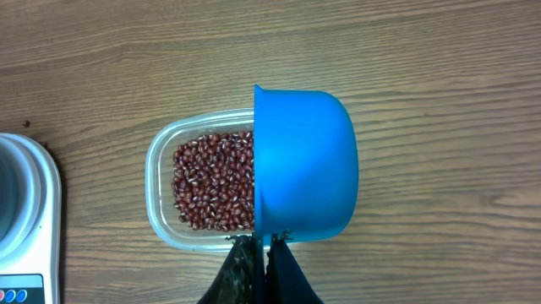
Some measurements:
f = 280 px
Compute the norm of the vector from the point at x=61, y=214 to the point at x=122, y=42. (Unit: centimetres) Looks like 22.3 cm.
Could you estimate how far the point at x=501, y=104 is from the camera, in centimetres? Approximately 27.8 cm.
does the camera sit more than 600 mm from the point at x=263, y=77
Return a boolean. False
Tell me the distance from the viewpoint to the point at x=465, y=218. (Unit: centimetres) Looks like 27.0 cm.
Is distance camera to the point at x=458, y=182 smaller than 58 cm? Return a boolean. True
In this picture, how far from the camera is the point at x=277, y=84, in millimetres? 311 mm, roughly.
